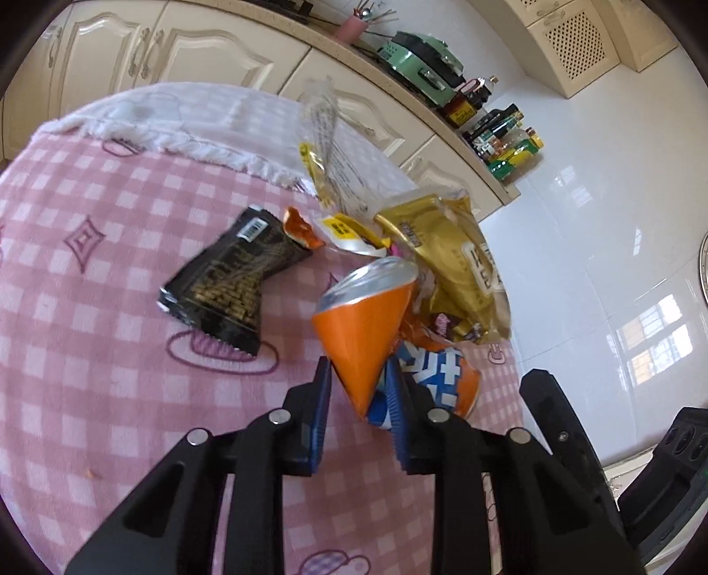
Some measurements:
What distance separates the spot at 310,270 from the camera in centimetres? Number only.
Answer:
17.1
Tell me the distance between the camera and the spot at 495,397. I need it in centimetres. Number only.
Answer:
25.1
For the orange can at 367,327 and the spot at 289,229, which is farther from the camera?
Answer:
spot at 289,229
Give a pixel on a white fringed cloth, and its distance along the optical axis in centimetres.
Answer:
190,120, 15.6 cm
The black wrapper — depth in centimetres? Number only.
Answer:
11.7
